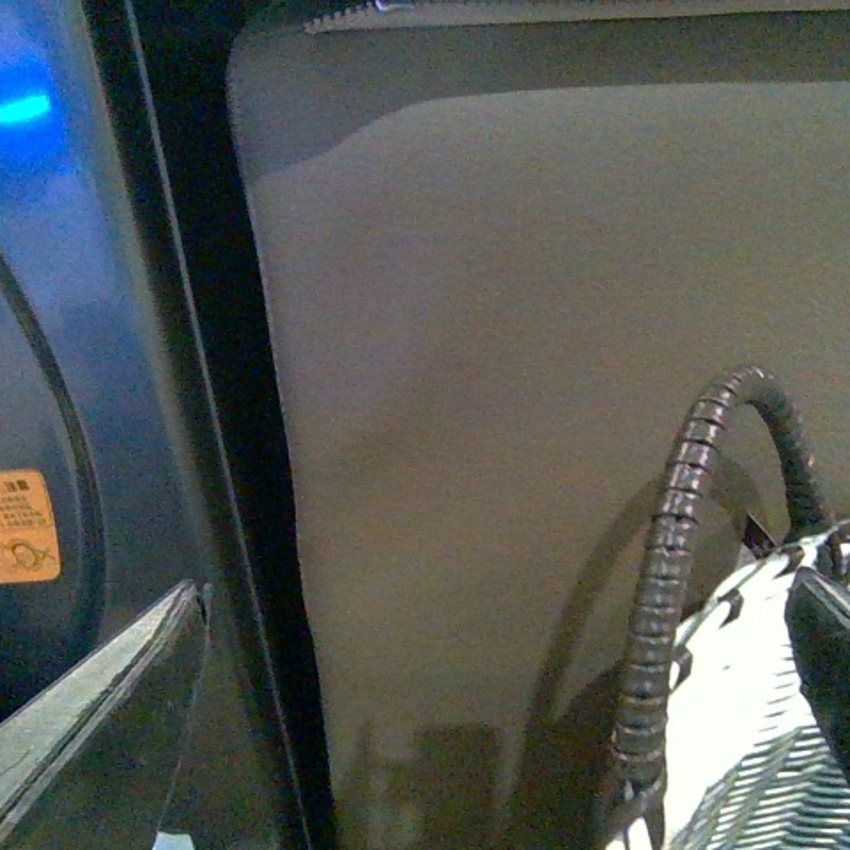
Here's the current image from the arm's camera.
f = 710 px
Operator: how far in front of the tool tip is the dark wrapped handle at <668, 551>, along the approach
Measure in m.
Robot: About 0.051 meters
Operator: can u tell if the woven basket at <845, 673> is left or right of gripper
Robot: Right
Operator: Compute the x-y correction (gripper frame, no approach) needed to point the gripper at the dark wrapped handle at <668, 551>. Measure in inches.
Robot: 1.9 inches right; 1.4 inches down
